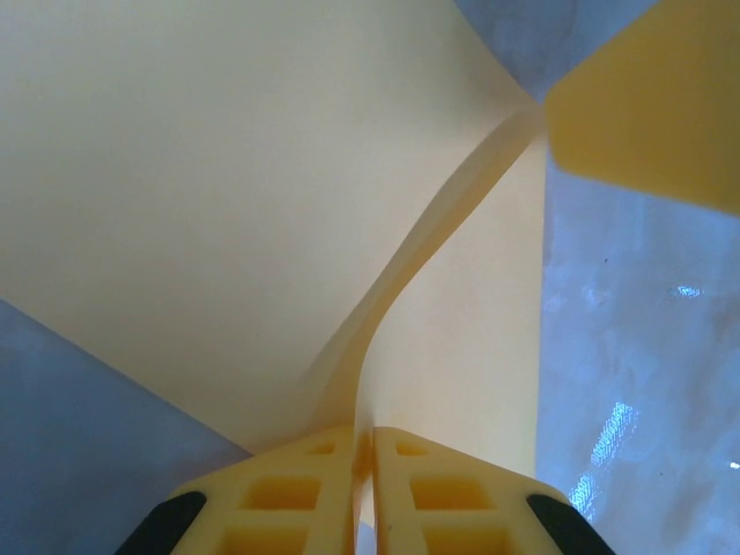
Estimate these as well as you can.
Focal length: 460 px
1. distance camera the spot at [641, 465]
5.6 in from the camera.
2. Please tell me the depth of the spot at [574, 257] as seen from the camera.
The depth is 4.8 in.
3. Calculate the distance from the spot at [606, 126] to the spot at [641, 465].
Approximately 4.7 in.
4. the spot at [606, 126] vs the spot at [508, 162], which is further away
It's the spot at [508, 162].
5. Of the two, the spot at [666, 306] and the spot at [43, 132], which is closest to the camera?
The spot at [43, 132] is the nearer one.
